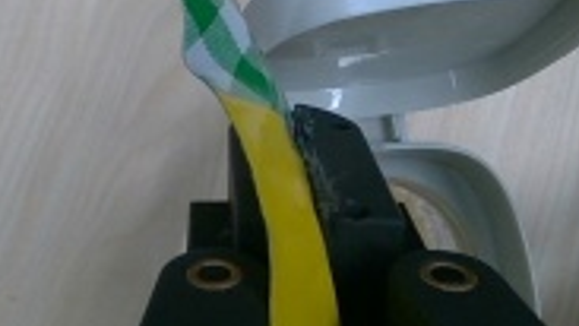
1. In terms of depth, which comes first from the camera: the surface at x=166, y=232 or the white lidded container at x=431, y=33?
the white lidded container at x=431, y=33
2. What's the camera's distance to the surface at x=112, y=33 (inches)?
11 inches
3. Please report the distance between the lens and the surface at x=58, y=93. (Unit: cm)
28 centimeters
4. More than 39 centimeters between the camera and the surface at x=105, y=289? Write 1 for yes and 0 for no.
0
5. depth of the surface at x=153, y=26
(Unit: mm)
290 millimeters
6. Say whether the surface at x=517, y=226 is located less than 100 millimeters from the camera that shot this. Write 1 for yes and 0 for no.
0
